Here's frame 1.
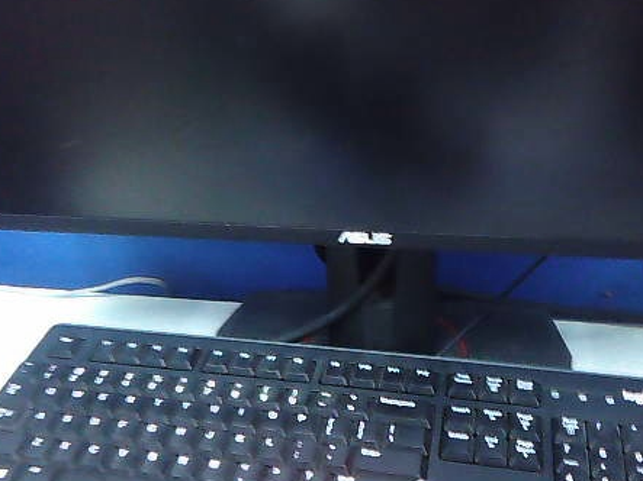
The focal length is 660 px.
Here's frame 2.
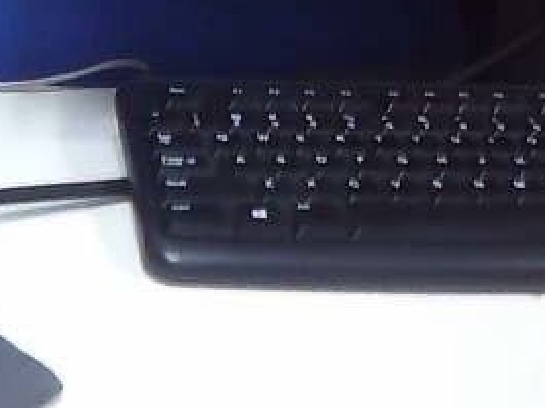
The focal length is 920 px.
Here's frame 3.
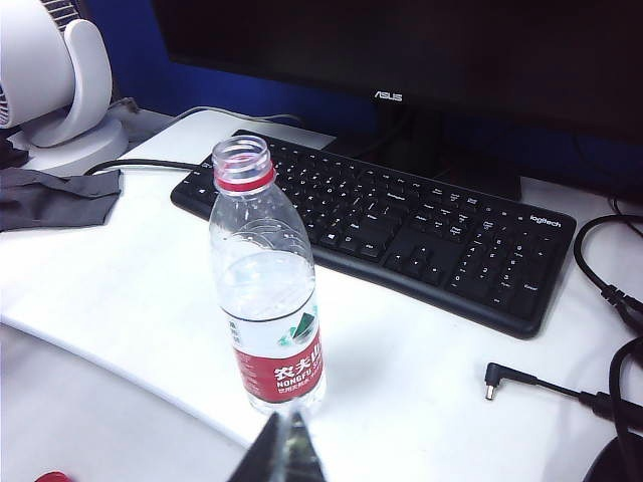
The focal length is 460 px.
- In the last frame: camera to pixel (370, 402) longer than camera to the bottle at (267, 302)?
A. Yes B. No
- A
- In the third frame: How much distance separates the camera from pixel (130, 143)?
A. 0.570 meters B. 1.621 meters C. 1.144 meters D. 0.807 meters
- D
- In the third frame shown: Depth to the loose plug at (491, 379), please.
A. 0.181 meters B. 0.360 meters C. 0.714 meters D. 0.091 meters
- B
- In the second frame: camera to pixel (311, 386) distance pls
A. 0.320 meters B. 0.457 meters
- A
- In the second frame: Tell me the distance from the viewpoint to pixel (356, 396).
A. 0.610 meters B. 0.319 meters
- B
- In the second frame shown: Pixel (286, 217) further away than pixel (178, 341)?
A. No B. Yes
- B
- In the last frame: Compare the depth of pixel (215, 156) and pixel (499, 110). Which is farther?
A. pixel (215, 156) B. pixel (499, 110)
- B
